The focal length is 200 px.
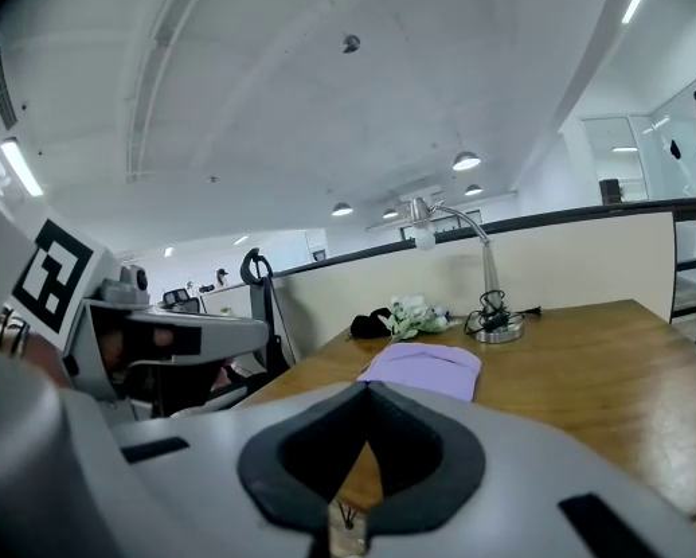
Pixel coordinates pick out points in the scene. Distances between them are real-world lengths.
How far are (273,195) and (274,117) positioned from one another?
1.975 meters

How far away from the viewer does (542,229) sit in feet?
1.362

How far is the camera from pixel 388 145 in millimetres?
3695

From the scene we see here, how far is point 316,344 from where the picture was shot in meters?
1.081

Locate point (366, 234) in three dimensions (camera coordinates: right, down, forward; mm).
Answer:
(613, -1540, 6903)

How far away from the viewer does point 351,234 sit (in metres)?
6.737

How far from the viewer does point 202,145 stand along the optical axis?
2.628 meters

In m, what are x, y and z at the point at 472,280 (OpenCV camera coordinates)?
(0.388, 0.003, 0.566)

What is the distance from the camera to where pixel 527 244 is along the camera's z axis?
448 millimetres

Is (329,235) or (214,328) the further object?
(329,235)

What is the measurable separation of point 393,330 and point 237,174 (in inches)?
167.01

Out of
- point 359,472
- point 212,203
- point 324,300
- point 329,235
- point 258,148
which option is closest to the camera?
point 359,472

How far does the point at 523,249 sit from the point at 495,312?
0.222 meters

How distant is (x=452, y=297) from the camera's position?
0.614m

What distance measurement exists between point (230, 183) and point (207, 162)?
651mm

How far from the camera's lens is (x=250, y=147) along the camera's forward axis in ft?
10.156

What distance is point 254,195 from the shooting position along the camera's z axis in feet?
13.614

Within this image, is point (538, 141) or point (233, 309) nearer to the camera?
point (233, 309)

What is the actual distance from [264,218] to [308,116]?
9.261 feet

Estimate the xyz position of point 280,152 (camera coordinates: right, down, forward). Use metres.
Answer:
(-1.322, -2.382, 3.454)

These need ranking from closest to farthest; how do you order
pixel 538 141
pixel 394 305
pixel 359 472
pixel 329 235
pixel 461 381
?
pixel 359 472 → pixel 461 381 → pixel 394 305 → pixel 538 141 → pixel 329 235

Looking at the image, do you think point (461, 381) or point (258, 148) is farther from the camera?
point (258, 148)

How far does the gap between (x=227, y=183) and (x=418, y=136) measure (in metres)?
3.834
